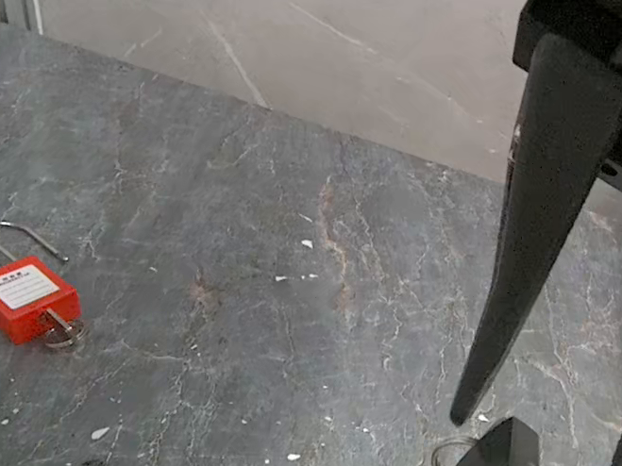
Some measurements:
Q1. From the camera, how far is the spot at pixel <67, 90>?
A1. About 27.5 inches

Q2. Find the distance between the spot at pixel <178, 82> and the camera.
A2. About 29.2 inches

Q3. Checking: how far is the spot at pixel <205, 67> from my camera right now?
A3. About 31.3 inches

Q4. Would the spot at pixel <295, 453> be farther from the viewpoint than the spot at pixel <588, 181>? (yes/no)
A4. Yes

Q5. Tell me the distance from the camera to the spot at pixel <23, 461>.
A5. About 15.5 inches

